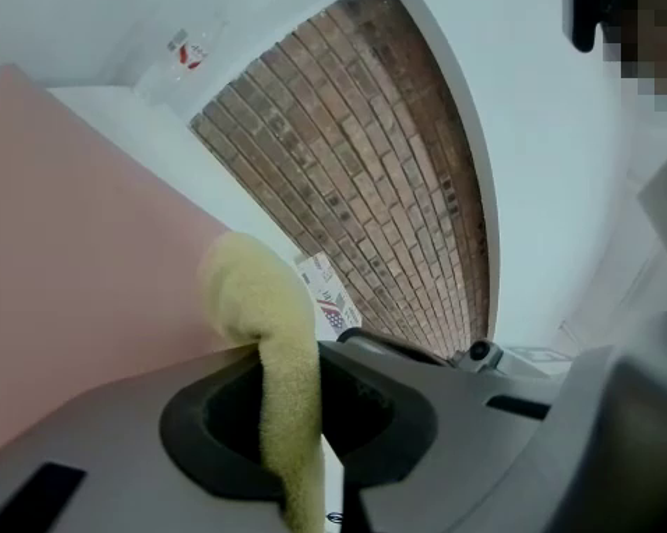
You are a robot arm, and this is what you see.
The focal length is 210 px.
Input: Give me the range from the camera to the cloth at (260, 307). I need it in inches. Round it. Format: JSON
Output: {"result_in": 3}
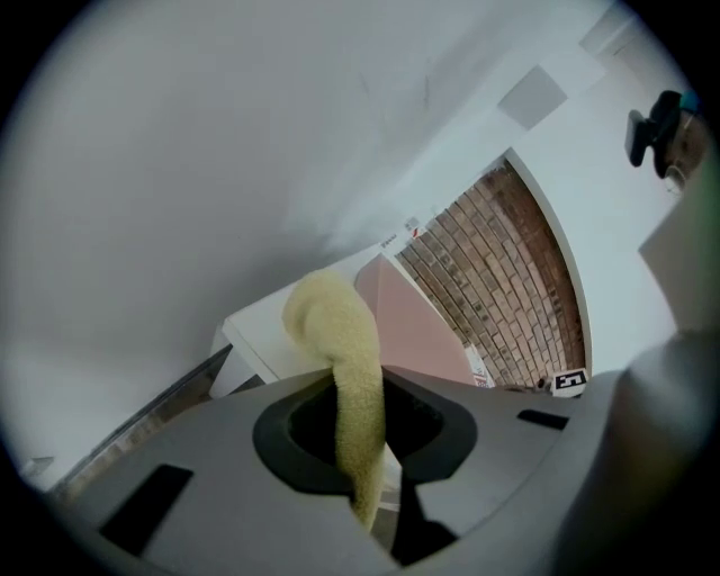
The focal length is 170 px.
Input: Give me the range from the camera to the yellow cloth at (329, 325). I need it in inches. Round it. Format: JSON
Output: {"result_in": 3}
